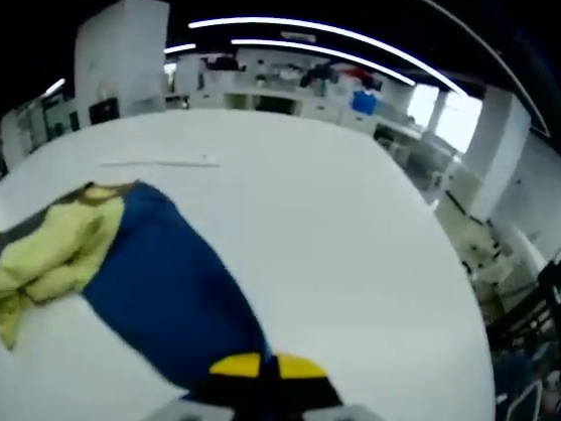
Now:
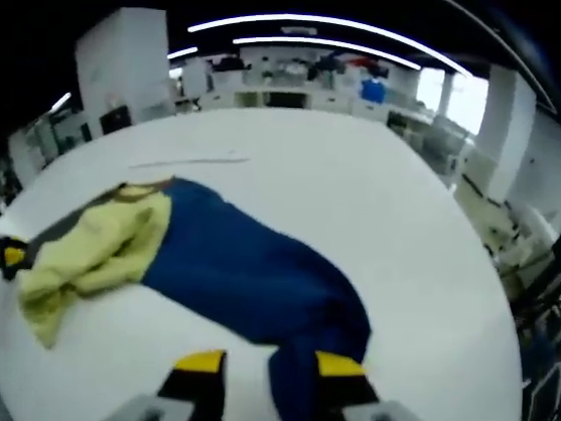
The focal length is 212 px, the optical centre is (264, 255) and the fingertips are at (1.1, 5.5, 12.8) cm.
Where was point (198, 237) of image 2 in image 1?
[145, 251]
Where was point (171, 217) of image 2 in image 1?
[120, 227]
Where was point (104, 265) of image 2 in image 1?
[55, 273]
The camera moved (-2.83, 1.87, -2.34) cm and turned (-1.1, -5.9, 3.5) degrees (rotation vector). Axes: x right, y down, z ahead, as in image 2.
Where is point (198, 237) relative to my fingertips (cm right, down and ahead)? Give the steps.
Same point in image 1: (145, 251)
Lens distortion: too large to triangulate
Depth by eye ≈ 23.0 cm
Right of the camera ≈ -7.4 cm
Down from the camera ≈ -2.1 cm
From the fingertips = (right, down, depth) - fingertips = (-7.4, -2.1, 23.0) - (1.1, 5.5, 12.8) = (-8.5, -7.6, 10.2) cm
Between the fingers? no
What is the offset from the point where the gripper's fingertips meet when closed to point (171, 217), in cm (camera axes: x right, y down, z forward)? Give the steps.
Same point in image 1: (120, 227)
Lens distortion: too large to triangulate
Depth by eye ≈ 25.0 cm
Right of the camera ≈ -11.9 cm
Down from the camera ≈ -4.9 cm
From the fingertips = (right, down, depth) - fingertips = (-11.9, -4.9, 25.0) - (1.1, 5.5, 12.8) = (-13.0, -10.4, 12.2) cm
Between the fingers? no
